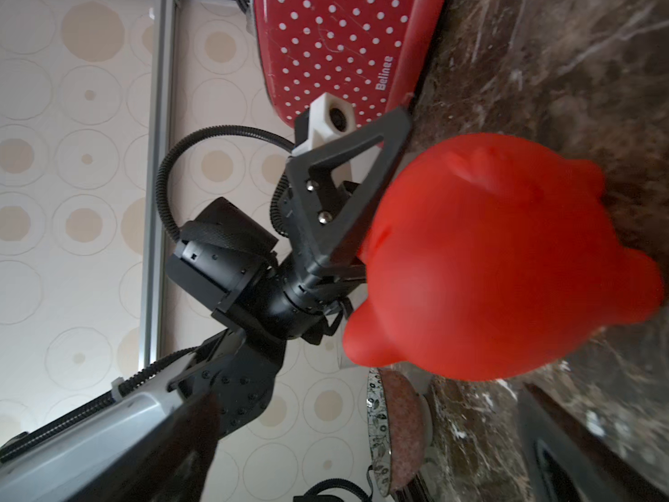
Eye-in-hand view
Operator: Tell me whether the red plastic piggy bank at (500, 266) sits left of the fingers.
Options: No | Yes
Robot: No
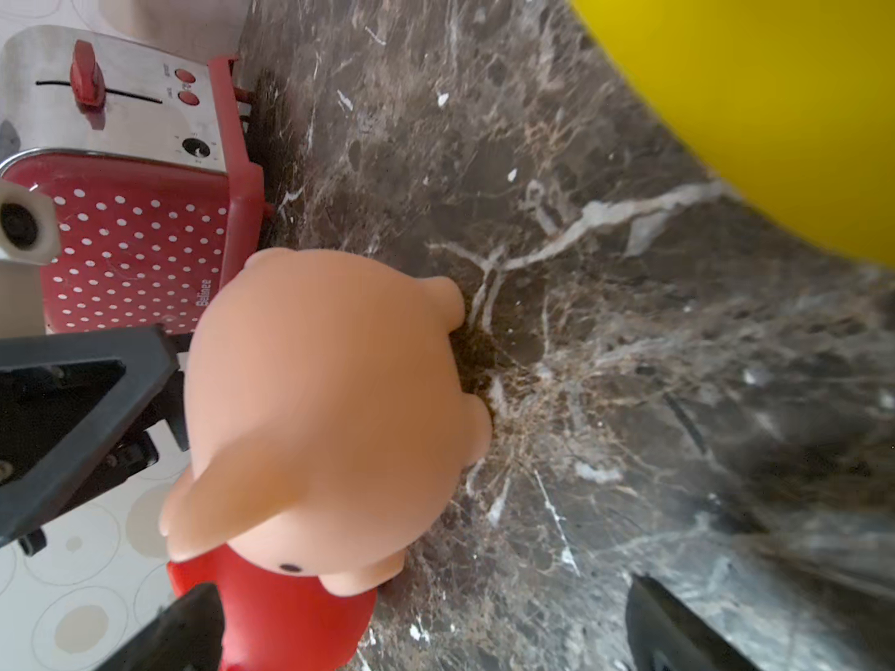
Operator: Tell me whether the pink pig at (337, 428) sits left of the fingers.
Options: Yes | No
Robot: Yes
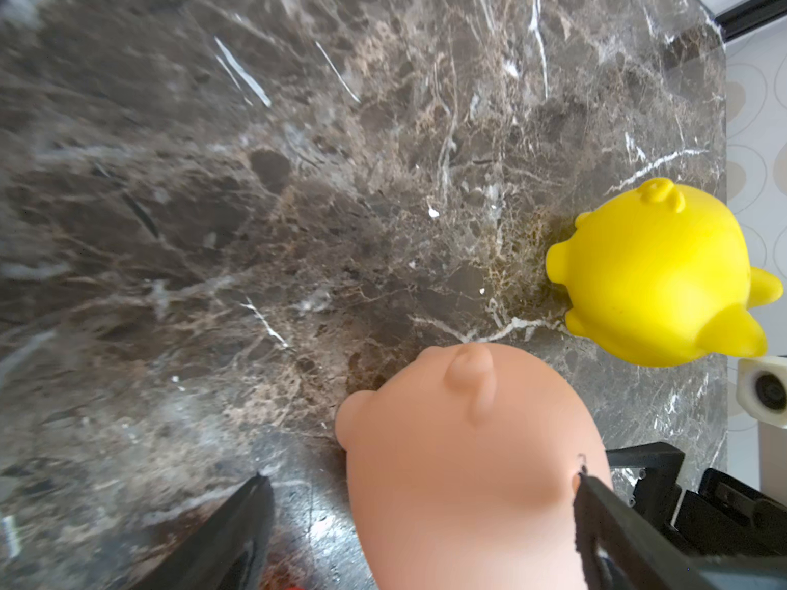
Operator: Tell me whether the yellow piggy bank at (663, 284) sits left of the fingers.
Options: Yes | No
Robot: No
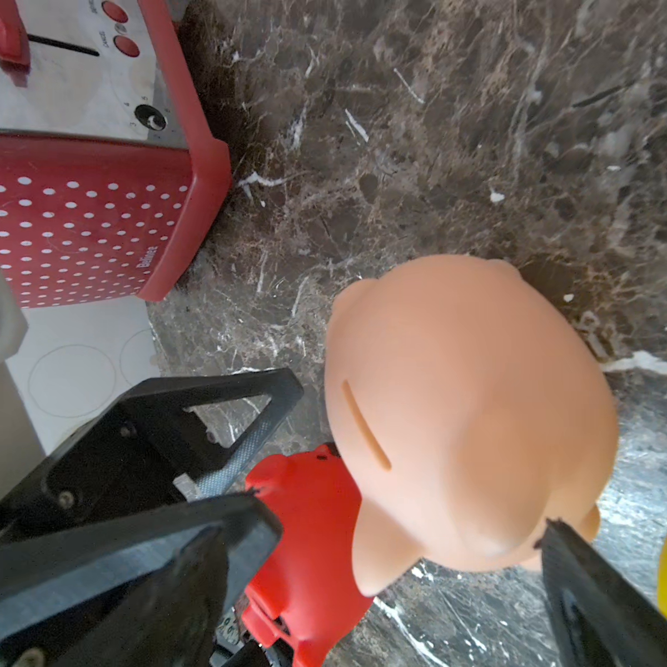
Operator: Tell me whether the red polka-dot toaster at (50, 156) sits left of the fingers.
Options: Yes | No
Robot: Yes
